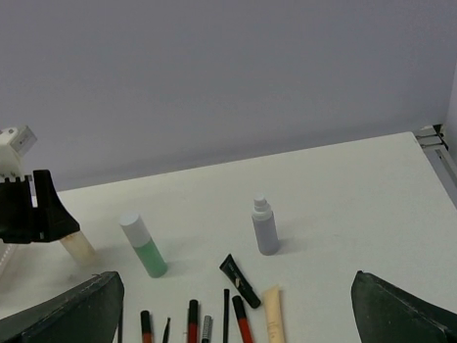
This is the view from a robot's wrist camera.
(1) In standard image coordinates, where y grows downward, which of the tan tube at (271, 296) or the grey bottle at (262, 215) has the smaller y value?
[a] the tan tube [b] the grey bottle
Solution: [b] the grey bottle
(2) If only the right half of the picture were blacked out, would the green bottle at (132, 222) be mostly blacked out too?
[a] yes [b] no
Solution: [b] no
(3) Loading items starting from the right side of the image, is the green bottle at (132, 222) loaded before or after the tan tube?
[a] before [b] after
Solution: [b] after
(4) Counting pixel rows from the top of the image, which of the tan tube or the green bottle at (132, 222) has the higher row index?
[a] the tan tube [b] the green bottle
Solution: [a] the tan tube
